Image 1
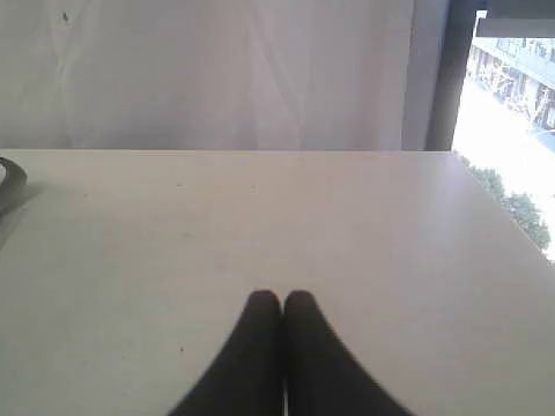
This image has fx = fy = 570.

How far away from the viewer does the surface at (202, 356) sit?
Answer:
39.9 cm.
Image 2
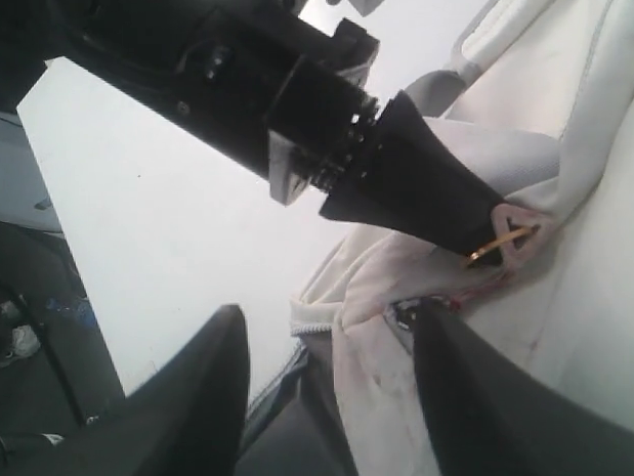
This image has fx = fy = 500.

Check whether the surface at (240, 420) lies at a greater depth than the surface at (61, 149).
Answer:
No.
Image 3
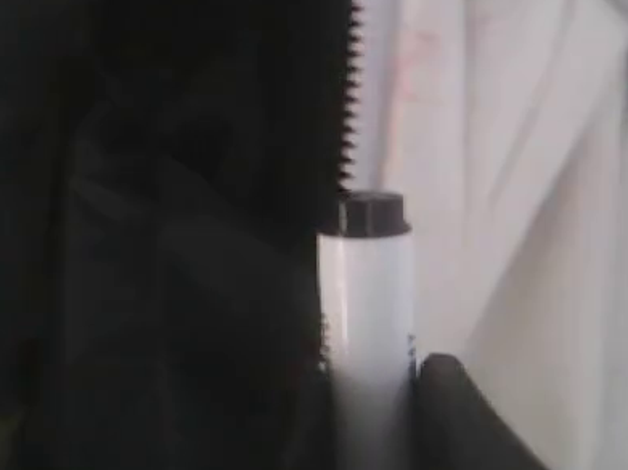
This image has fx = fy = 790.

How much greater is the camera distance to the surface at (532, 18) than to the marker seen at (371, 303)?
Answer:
11.4 cm.
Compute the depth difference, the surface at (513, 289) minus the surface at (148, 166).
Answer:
-7.4 cm.
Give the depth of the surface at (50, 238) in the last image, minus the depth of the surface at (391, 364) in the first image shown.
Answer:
-5.6 cm.
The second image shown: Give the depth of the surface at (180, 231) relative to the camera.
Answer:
47.5 cm.
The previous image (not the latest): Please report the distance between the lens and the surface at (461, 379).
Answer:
8.5 cm.
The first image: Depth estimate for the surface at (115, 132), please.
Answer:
75.0 cm.
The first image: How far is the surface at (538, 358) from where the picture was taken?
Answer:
41.4 cm.
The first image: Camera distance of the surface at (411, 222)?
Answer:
59.3 cm.
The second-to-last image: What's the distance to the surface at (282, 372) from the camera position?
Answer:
34.9 cm.
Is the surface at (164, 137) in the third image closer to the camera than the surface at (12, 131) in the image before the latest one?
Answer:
Yes.
